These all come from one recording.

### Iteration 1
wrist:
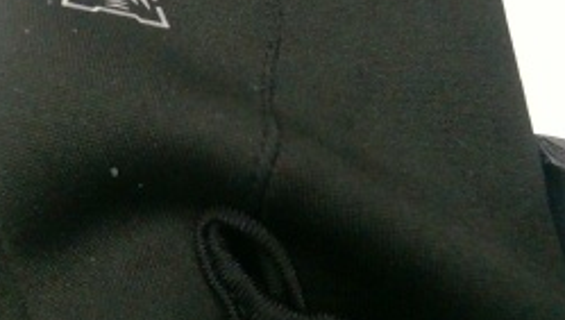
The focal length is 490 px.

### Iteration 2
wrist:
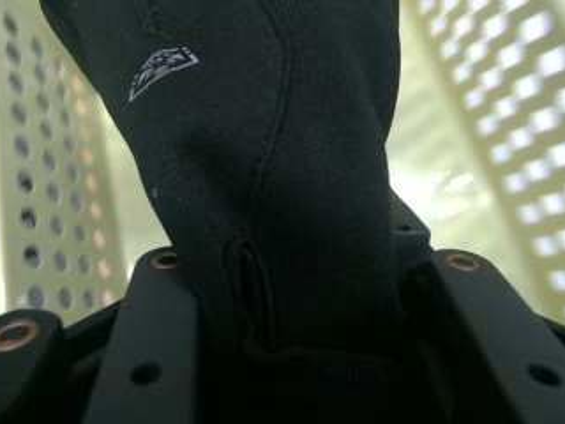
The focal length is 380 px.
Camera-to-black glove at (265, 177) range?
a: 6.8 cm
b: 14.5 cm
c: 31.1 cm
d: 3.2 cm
a
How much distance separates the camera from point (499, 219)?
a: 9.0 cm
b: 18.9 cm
b
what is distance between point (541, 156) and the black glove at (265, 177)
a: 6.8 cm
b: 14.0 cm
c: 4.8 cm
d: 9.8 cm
b
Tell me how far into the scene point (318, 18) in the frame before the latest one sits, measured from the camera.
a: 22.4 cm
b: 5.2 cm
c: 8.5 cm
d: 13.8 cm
c
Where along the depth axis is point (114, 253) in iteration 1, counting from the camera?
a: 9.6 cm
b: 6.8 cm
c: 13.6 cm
b
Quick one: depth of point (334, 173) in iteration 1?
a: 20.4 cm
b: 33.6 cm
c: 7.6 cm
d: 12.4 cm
c
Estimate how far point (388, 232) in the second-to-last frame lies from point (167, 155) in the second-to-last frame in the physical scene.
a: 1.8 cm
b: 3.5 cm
b
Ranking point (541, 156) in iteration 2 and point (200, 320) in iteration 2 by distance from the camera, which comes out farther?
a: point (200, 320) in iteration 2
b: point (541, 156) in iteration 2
b
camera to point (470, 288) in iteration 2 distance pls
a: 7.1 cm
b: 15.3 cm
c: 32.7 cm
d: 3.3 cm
a
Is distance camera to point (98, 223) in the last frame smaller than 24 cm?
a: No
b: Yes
b
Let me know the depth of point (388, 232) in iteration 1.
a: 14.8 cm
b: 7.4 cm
b
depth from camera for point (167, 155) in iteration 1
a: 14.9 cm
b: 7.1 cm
b
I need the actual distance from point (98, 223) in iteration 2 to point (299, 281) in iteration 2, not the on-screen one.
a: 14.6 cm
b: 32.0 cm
a
